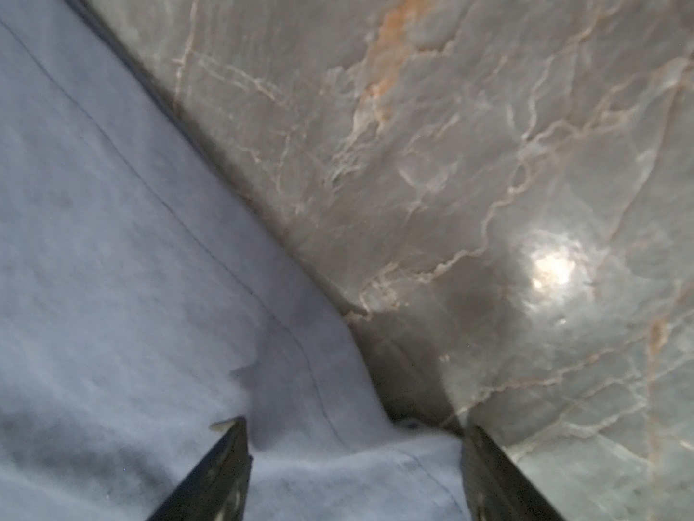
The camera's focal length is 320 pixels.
**In order to align with the cloth at (38, 127), should the arm translate left or right?
1. left
2. right**
1. left

**To aim at the cloth at (38, 127), must I shift up or down in what my camera sees?
1. up
2. down**
1. up

**How far past the fingertips, in the pointing direction, is the cloth at (38, 127)?
1. 30 millimetres
2. 9 millimetres
3. 16 millimetres**
1. 30 millimetres

